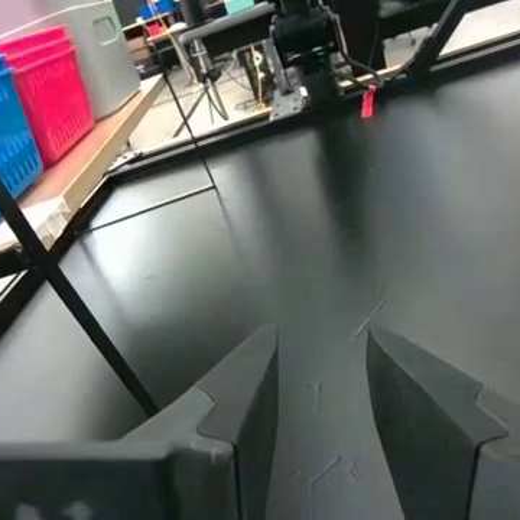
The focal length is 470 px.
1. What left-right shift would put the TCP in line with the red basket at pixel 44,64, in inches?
left 7.5 in
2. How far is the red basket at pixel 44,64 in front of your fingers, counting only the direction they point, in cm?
28.1 cm
